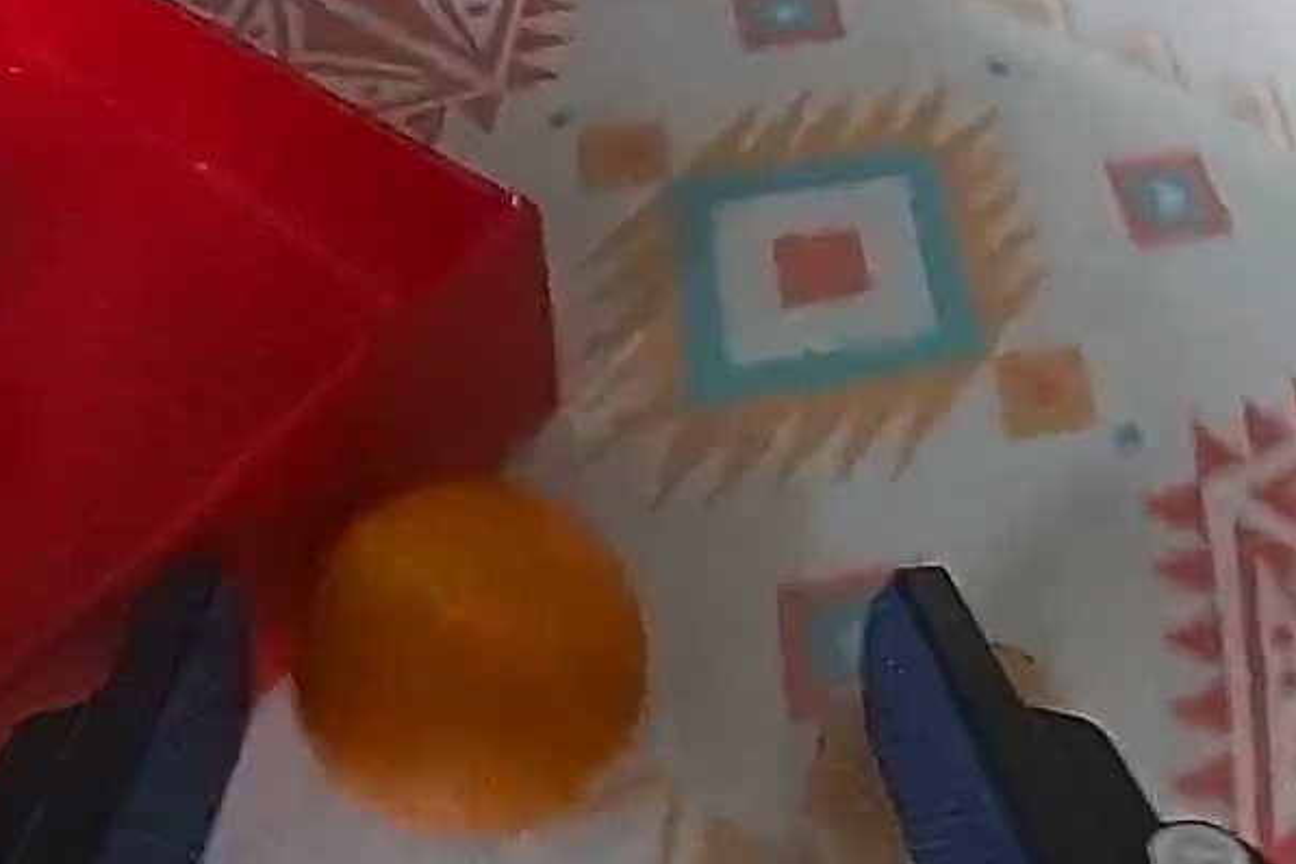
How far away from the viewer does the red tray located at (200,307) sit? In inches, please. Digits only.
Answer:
7.1
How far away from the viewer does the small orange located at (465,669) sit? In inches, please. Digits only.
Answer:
4.6
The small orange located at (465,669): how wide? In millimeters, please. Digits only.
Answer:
33
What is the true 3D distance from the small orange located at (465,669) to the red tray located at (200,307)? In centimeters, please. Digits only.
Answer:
8.2
